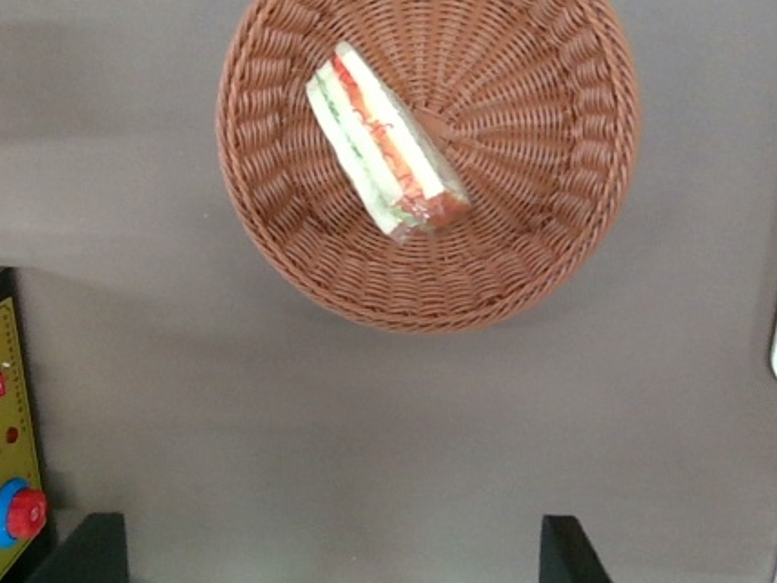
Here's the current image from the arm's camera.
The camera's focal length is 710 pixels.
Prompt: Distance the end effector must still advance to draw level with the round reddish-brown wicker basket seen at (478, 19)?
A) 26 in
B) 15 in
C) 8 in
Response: B) 15 in

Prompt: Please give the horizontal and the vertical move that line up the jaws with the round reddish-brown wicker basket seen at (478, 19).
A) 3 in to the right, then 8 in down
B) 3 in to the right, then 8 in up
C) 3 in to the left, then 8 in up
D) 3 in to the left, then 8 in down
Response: B) 3 in to the right, then 8 in up

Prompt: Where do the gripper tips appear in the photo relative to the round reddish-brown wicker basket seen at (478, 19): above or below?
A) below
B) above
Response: A) below

